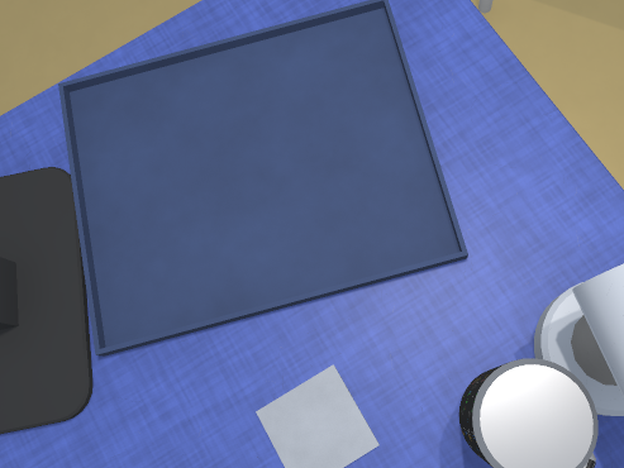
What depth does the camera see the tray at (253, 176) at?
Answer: 532 millimetres
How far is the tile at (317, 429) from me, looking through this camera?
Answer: 466 millimetres
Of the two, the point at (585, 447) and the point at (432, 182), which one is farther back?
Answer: The point at (432, 182)
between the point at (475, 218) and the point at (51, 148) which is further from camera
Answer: The point at (51, 148)
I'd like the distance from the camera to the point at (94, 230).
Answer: 541 millimetres
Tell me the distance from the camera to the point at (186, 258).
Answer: 521 millimetres
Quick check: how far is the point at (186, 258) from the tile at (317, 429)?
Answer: 179 millimetres
